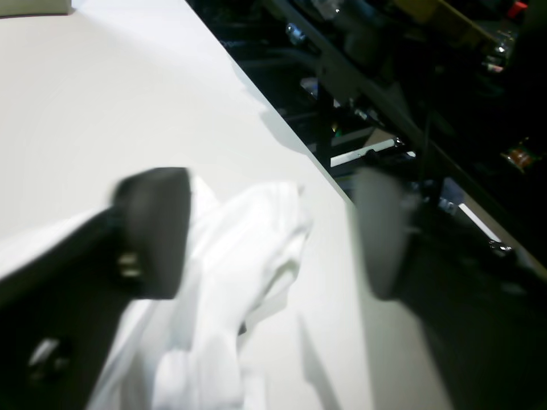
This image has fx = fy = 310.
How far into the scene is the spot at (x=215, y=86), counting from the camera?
0.39 m
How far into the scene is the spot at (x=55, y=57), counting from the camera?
0.34 m
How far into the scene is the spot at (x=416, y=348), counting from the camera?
0.26 m
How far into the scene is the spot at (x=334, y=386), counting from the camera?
0.23 m
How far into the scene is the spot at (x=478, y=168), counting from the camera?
0.29 m
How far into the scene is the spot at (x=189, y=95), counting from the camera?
0.36 m
